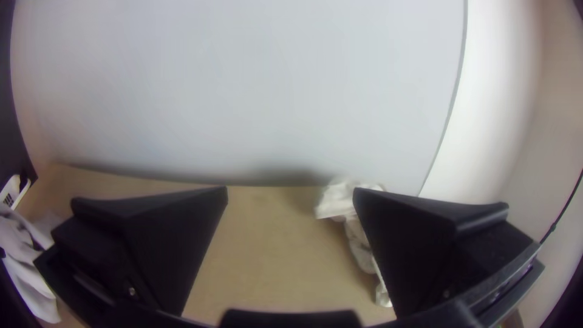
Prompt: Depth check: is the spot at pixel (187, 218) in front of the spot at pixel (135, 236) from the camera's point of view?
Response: no

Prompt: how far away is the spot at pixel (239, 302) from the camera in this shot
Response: around 23 cm

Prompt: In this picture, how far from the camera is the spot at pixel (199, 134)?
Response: around 54 cm

